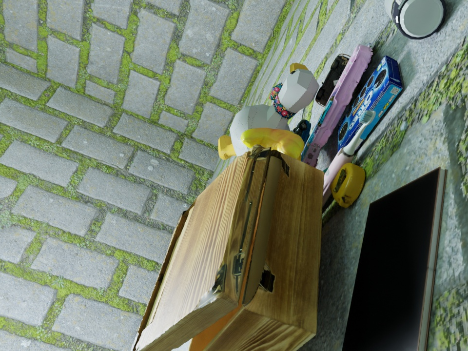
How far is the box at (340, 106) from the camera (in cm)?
81.9
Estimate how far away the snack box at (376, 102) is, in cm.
70.0
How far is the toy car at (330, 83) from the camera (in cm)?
90.9
